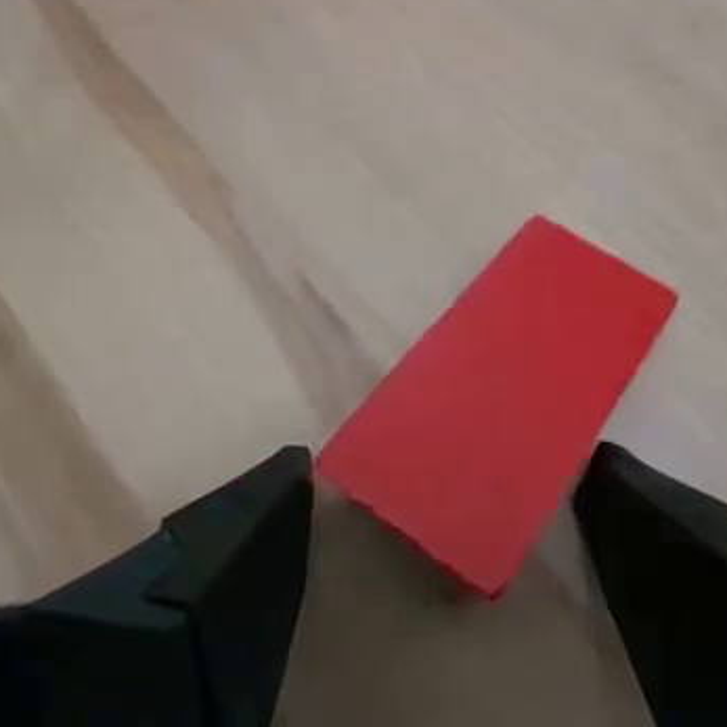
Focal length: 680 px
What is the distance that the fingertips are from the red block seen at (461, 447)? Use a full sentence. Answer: From the end effector fingertips to the red block seen at (461, 447) it is 18 mm.
